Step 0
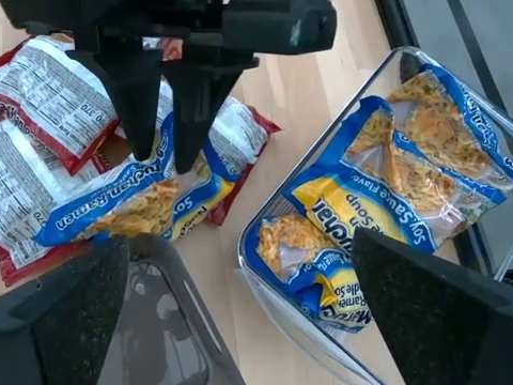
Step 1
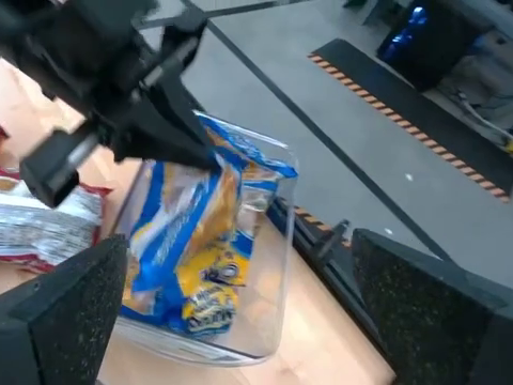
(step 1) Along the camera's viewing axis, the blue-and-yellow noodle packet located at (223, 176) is 24.9 cm out.
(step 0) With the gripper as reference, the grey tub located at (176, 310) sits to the left.
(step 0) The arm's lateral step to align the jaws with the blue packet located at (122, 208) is 6.9 cm left.
